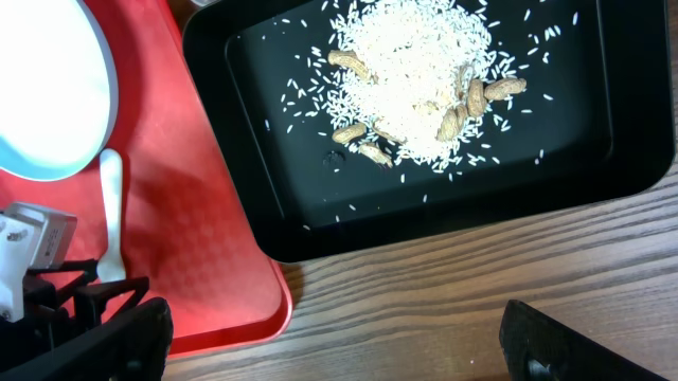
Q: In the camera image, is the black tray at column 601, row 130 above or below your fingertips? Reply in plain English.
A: The black tray at column 601, row 130 appears above the fingertips in the camera image.
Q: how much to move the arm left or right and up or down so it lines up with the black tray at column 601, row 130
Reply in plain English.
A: 18 cm to the right and 1 cm up in the tool frame.
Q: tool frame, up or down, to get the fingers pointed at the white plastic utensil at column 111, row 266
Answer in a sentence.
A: For pointing at the white plastic utensil at column 111, row 266, the required vertical shift in the gripper's frame is down.
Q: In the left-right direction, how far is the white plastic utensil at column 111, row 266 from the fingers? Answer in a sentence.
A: It's 22 cm to the left.
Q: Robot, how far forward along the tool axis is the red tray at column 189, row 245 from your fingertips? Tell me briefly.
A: Close to 20 cm.
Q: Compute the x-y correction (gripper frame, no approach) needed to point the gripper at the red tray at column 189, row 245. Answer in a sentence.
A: Aligning the claw with the red tray at column 189, row 245 in the gripper's frame takes 14 cm to the left and 11 cm down.
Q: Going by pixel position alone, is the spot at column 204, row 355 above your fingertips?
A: No.
